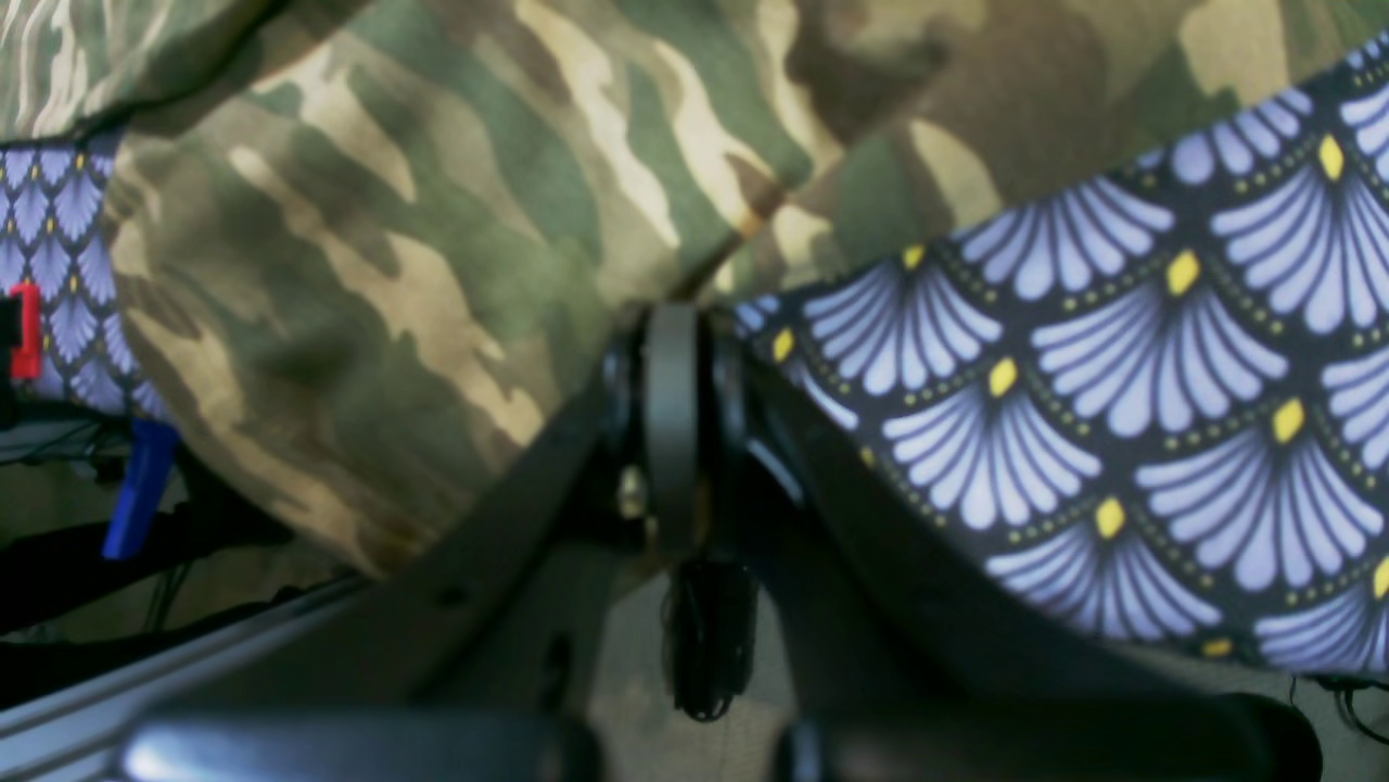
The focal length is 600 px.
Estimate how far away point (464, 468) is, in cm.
13.7
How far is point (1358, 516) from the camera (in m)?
0.086
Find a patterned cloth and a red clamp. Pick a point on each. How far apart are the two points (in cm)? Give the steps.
Patterned cloth: at (1097, 370), depth ≈ 9.6 cm
Red clamp: at (26, 356), depth ≈ 20.7 cm
Offset in the image plane ≈ 30.2 cm
Depth offset = 20.7 - 9.6 = 11.1 cm
Total distance = √(offset in the image plane² + depth offset²) = √(30.2² + 11.1²) = 32.2 cm
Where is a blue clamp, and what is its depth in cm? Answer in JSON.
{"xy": [156, 459], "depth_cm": 23.5}
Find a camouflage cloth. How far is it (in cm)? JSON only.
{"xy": [427, 177], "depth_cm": 13.4}
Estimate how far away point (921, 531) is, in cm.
6.9
